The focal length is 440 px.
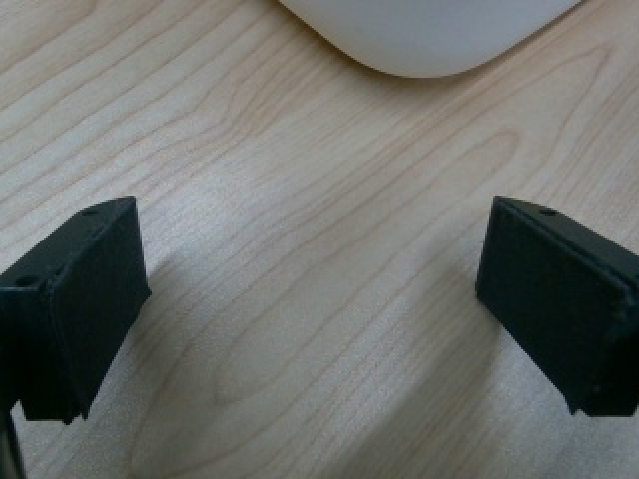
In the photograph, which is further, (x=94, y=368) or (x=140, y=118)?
(x=140, y=118)

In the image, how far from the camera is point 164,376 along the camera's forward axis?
9.4 cm

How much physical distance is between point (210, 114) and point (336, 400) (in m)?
0.084

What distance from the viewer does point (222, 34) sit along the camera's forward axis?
5.31 inches

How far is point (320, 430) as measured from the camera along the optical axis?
0.092 m

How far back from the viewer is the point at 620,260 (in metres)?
0.067

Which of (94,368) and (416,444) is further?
(416,444)

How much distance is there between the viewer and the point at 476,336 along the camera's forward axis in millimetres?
104

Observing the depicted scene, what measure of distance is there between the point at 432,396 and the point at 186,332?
5.7 centimetres

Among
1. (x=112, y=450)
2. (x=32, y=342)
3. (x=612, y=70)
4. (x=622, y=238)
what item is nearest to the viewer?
(x=32, y=342)

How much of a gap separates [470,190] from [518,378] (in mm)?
48

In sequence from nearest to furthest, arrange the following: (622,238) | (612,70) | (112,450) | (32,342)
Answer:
(32,342)
(112,450)
(622,238)
(612,70)

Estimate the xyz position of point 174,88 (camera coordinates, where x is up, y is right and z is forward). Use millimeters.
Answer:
(45, -43, 125)

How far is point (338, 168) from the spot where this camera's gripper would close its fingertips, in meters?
0.020

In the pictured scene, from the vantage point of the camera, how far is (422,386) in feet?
0.321

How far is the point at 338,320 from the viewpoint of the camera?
4.02 inches

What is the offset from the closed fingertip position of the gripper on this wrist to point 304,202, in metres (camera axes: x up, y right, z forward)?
(0.005, 0.000, 0.006)

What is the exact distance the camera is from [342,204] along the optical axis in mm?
114

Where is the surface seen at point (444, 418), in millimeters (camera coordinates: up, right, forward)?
(-39, 27, 96)

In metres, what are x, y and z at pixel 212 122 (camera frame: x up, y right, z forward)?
(0.033, -0.030, 0.121)

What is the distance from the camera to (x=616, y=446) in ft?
0.317

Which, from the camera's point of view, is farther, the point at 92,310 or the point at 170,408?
the point at 170,408

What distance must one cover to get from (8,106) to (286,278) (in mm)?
95

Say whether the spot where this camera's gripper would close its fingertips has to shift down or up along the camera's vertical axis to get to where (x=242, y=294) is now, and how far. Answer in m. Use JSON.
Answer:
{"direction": "down", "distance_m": 0.018}

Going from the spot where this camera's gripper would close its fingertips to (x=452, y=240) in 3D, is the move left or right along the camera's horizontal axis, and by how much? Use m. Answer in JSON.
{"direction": "right", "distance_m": 0.037}

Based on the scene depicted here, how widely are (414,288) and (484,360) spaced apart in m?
0.022
